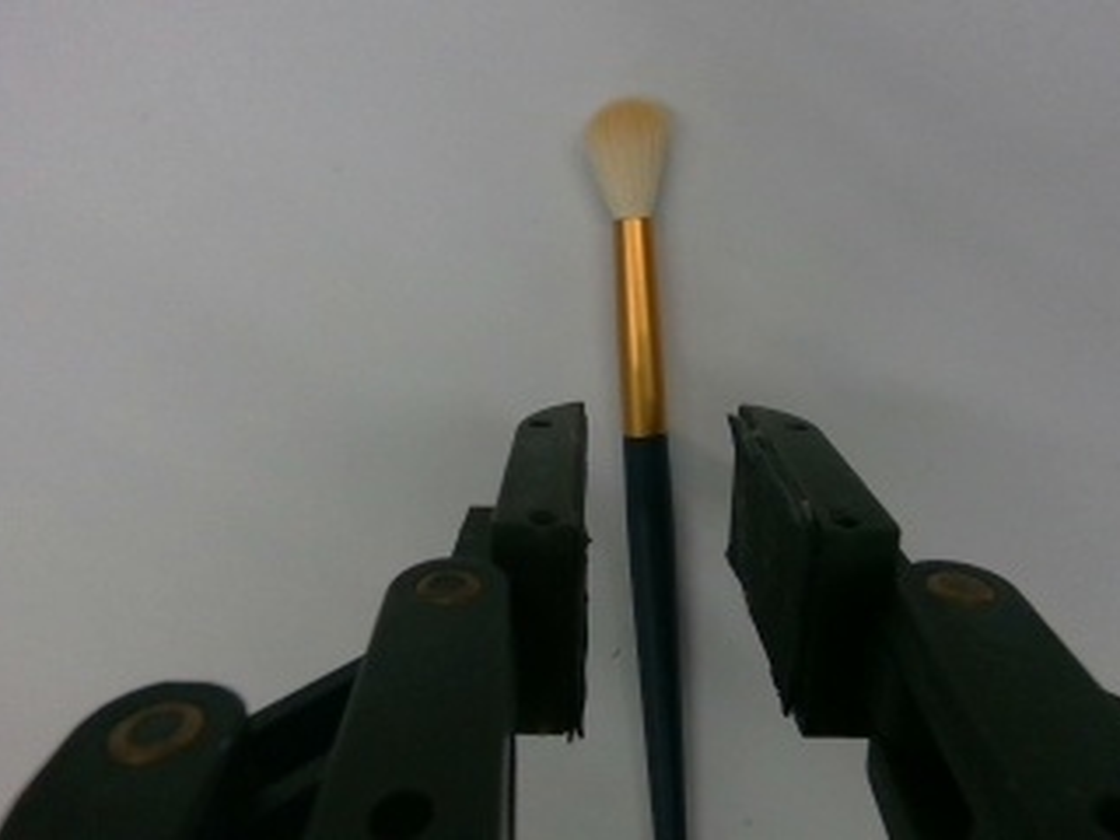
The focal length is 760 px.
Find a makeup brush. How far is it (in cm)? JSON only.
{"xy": [628, 127], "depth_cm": 11.6}
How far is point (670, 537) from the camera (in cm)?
13.0
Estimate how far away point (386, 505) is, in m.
0.136
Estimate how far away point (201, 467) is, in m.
0.137
